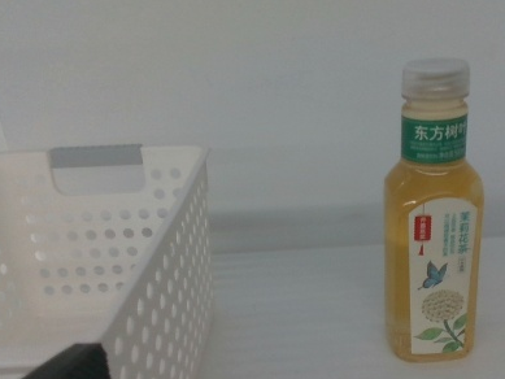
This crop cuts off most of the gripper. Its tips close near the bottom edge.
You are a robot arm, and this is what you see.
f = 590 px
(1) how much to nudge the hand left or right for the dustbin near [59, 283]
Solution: Left: 219 mm.
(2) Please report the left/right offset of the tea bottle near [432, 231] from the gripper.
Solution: Right: 68 mm.
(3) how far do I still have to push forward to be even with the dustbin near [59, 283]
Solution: 344 mm.
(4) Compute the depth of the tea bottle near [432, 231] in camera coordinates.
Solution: 370 mm.
